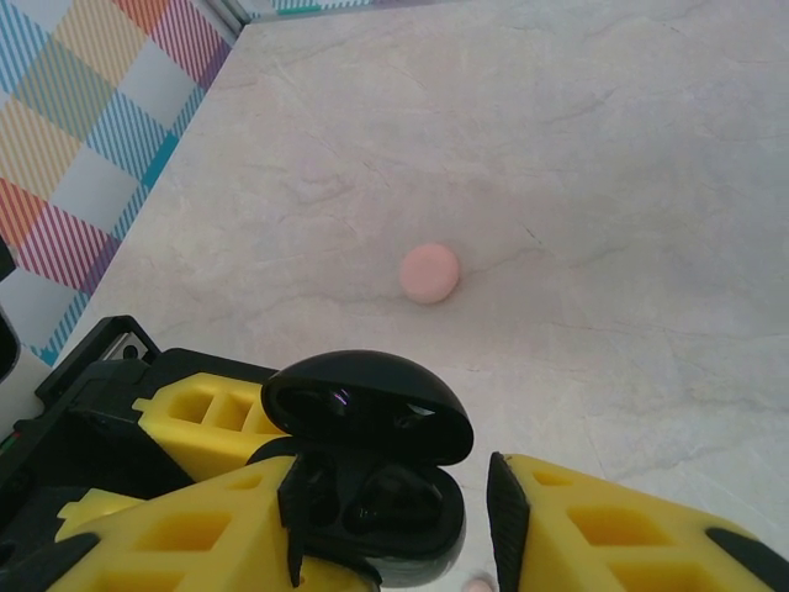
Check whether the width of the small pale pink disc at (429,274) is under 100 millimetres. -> yes
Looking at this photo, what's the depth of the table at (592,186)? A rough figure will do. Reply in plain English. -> Roughly 369 millimetres.
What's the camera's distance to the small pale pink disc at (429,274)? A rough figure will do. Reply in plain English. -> Its depth is about 381 millimetres.
